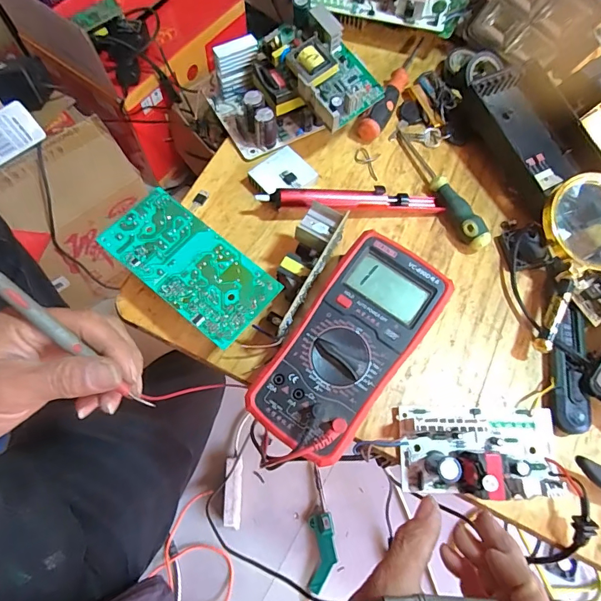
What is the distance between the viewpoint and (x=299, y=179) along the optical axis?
0.41m

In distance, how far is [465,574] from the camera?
11.64 inches

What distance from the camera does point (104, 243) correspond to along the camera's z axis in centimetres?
35.9

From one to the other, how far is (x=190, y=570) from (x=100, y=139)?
76.7 centimetres

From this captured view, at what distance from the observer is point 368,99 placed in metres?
0.41

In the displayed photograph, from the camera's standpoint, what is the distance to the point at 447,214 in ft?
1.39

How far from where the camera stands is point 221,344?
1.093 feet

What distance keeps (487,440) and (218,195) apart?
33.4cm

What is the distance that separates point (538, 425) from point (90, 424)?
1.567 feet

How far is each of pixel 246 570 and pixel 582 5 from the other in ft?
3.13

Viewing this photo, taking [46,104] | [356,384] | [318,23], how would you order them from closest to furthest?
[356,384] < [318,23] < [46,104]

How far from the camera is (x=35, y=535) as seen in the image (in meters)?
0.36

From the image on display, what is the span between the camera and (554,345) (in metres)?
0.36

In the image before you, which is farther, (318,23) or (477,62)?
(477,62)

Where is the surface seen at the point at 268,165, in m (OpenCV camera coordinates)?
(-0.032, -0.136, 0.423)

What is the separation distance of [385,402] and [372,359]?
5.6 centimetres

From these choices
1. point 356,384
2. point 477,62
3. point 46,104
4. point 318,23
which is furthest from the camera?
point 46,104

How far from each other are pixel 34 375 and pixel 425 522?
0.26 metres

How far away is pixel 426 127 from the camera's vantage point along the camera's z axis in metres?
0.46

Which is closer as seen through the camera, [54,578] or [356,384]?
[356,384]

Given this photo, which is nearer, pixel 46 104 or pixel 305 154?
pixel 305 154

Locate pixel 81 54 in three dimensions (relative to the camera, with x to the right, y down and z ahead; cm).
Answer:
(-39.7, -44.7, 76.6)

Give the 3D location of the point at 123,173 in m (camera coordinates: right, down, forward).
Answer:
(-0.297, -0.213, 0.706)
